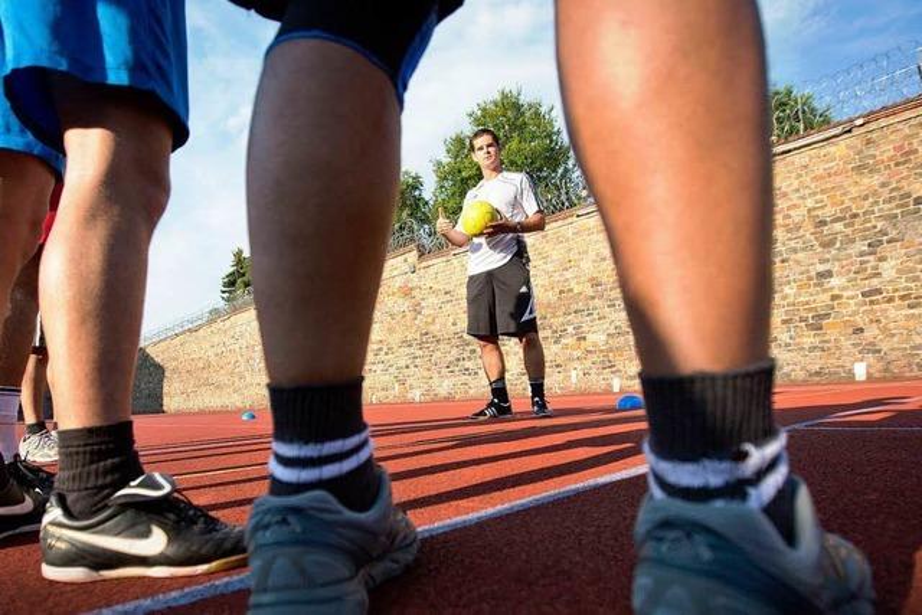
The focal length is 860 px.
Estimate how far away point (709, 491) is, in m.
0.815
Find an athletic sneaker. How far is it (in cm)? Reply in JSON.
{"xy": [139, 536], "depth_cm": 121.0}
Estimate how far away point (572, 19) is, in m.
0.887
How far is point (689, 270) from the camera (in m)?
0.822
